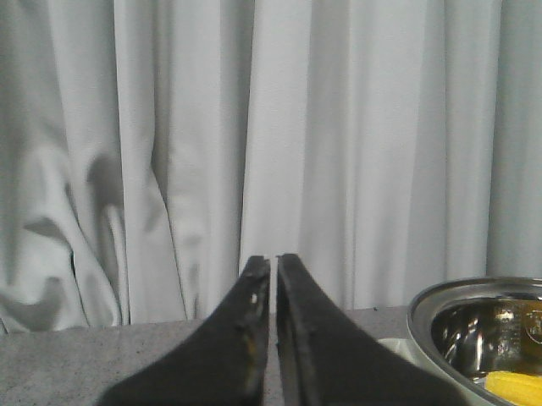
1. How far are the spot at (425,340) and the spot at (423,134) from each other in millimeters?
approx. 384 mm
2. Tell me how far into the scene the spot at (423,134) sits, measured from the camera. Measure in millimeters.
approx. 607 mm
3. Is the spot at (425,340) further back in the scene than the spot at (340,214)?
no
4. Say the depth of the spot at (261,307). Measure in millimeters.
approx. 84 mm
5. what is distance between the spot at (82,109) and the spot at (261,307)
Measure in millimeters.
approx. 534 mm
